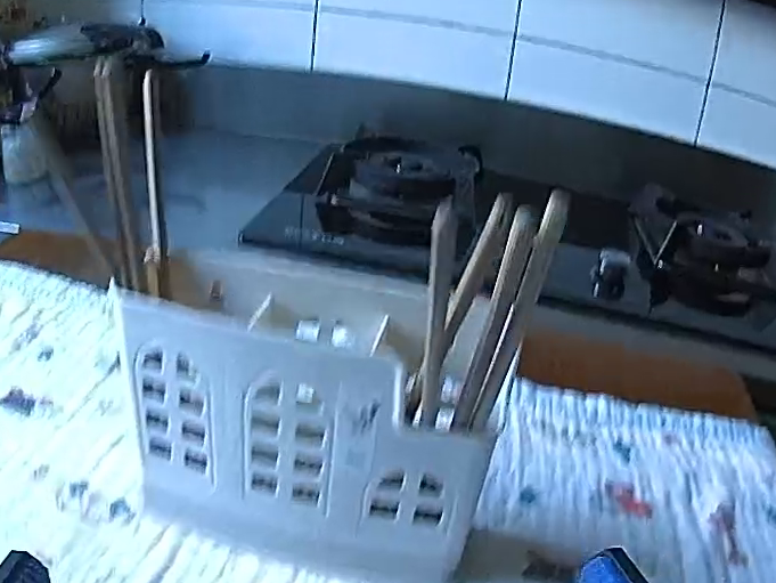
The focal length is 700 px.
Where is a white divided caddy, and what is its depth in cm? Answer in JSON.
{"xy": [270, 375], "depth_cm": 31.3}
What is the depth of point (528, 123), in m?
1.04
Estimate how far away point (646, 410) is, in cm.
51.6
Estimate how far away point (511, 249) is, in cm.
21.7
